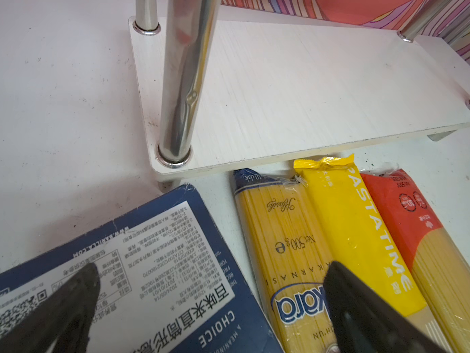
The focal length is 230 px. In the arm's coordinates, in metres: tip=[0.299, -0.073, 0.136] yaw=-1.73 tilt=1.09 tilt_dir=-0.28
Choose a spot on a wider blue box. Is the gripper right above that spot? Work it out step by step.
Wider blue box: at (178, 303)
Where the gripper would land: (188, 290)
Gap right in the image ≈ -0.006 m
Gap up in the image ≈ -0.007 m
Image right, in the arm's axes = (cos(yaw), sin(yaw)) = (cos(-1.73), sin(-1.73)) = (-0.159, -0.987)
Image up, in the arm's axes = (-sin(yaw), cos(yaw)) = (0.987, -0.159)
Move = gap right × image right + gap up × image up = -0.006 × (-0.159, -0.987) + (-0.007) × (0.987, -0.159) = (-0.006, 0.007) m
Target = tip + move = (0.299, -0.073) + (-0.006, 0.007) = (0.293, -0.066) m
Distance to move = √((-0.006)² + 0.007²) = 0.009 m
Lined up (within 0.02 m)? 0.009 < 0.02, so yes
